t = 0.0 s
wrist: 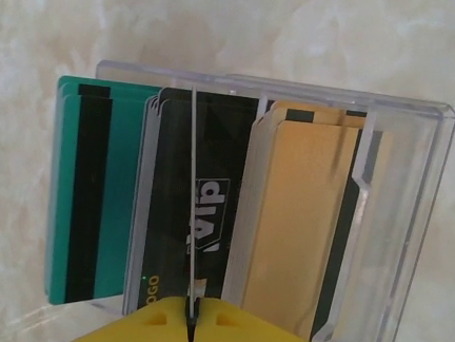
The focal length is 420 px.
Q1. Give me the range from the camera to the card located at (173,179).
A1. Roughly 146 mm.

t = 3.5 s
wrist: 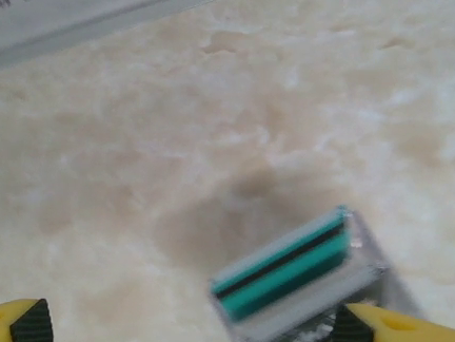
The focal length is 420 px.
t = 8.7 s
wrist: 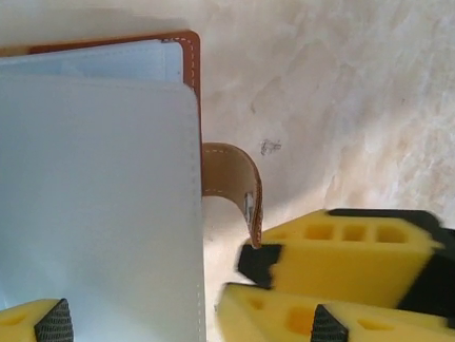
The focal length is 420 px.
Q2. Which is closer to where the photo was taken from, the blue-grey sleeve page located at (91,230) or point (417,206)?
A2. The blue-grey sleeve page located at (91,230).

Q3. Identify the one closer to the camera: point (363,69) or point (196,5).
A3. Point (196,5).

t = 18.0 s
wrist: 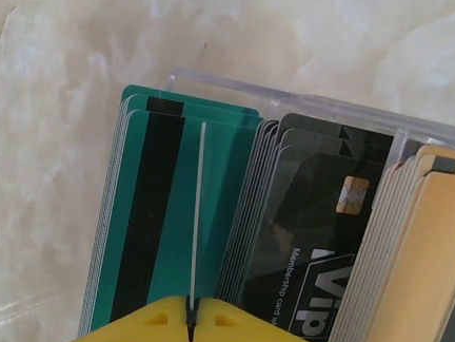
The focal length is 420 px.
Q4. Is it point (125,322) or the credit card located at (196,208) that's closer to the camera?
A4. Point (125,322).

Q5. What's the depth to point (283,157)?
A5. Roughly 111 mm.

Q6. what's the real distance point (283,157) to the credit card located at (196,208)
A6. Roughly 33 mm.

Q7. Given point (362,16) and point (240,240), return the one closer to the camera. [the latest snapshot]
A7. Point (240,240).

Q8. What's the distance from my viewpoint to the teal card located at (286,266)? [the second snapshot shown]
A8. Roughly 251 mm.

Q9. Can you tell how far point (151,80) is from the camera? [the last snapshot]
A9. Roughly 211 mm.

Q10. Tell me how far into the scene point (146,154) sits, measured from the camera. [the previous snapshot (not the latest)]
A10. Roughly 82 mm.

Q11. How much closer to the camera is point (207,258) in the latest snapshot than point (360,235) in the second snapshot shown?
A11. 185 mm.

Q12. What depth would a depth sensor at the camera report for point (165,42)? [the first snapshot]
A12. Roughly 217 mm.

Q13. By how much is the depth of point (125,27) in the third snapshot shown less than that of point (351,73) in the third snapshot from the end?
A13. 254 mm.

